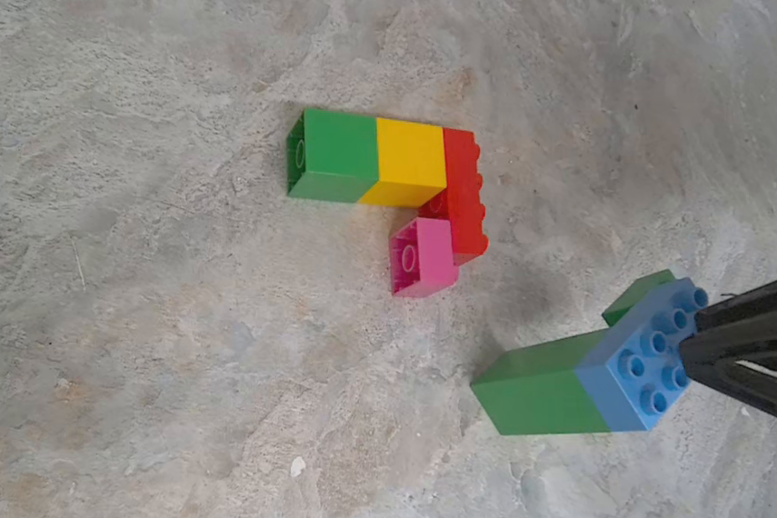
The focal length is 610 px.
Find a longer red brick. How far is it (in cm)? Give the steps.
Position in the image: (465, 191)
Edges: (444, 130), (458, 264)
Apparent size = √((458 - 444)² + (264 - 130)²) = 135 px
Physical size ≈ 6.6 cm
Depth = focal length · physical size / apparent size = 610 · 6.6 / 135 = 29.8 cm
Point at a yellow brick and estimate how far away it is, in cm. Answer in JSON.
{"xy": [407, 164], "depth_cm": 30.3}
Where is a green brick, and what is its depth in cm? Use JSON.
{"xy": [337, 153], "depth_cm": 29.3}
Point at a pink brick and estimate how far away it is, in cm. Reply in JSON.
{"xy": [422, 255], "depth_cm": 29.9}
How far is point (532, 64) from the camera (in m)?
0.375
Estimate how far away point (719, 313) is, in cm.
22.9
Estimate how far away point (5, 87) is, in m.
0.277
